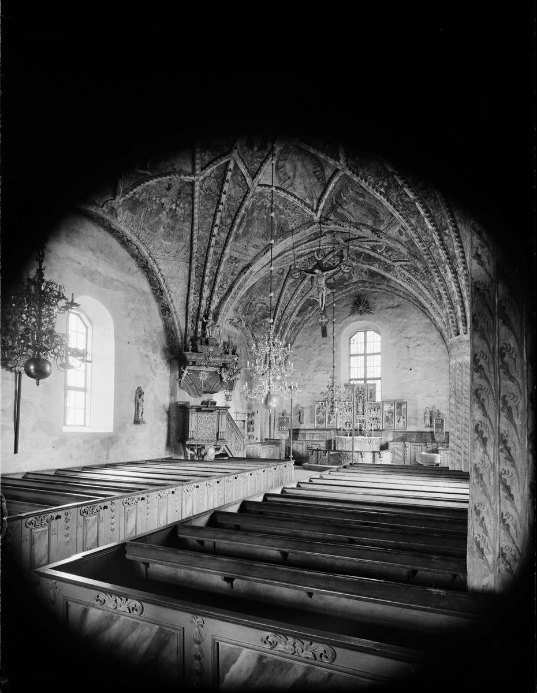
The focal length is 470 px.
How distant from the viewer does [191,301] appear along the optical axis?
13922 millimetres

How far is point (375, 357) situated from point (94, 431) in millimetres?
12888

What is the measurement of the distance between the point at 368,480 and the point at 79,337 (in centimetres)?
763

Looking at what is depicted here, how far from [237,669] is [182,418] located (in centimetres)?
1163

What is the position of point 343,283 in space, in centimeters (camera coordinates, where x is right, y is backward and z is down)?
(323, -1994, -268)

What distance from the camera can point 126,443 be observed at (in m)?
12.1

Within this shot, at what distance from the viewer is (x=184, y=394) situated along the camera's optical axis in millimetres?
14102

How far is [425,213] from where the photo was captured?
10164 mm

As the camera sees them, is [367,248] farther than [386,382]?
No

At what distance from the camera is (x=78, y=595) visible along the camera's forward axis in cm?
302

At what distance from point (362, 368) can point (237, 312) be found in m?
6.47

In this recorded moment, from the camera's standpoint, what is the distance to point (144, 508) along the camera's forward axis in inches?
267

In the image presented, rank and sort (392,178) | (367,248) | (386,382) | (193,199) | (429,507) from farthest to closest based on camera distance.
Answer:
(386,382), (367,248), (193,199), (392,178), (429,507)

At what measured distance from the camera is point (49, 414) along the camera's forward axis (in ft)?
32.4

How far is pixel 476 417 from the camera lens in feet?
8.69

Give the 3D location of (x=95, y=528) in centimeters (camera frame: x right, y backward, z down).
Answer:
(-220, -593, 232)

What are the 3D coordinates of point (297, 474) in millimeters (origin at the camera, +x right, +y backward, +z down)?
(1013, -16172, 4442)

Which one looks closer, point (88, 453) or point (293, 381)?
point (88, 453)

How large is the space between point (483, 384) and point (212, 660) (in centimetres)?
217

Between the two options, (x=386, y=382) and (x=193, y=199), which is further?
(x=386, y=382)

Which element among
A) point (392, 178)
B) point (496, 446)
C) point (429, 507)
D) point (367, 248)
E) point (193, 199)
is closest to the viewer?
point (496, 446)

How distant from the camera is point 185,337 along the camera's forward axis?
14.0 m

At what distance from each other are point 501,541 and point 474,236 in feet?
5.52
